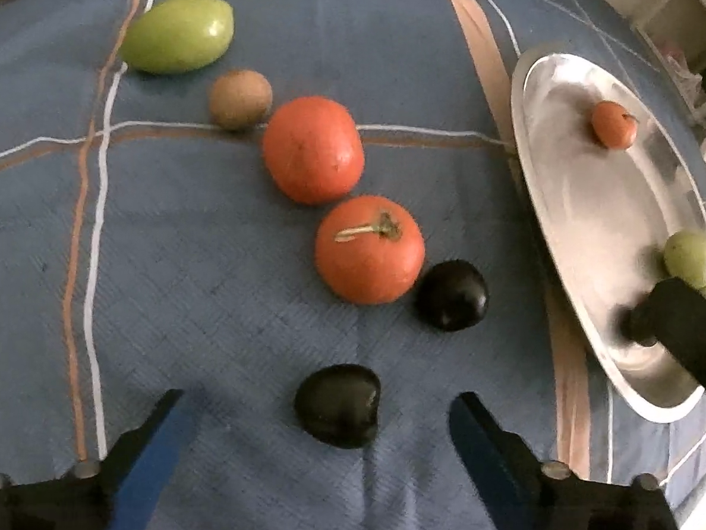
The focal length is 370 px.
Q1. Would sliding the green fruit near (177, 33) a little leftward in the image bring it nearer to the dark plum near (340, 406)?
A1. No.

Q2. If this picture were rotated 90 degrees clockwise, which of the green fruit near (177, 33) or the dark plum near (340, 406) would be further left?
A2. The dark plum.

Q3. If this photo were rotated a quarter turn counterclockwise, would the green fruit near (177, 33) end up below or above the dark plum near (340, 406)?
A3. Below.

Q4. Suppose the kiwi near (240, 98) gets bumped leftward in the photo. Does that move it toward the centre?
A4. No.

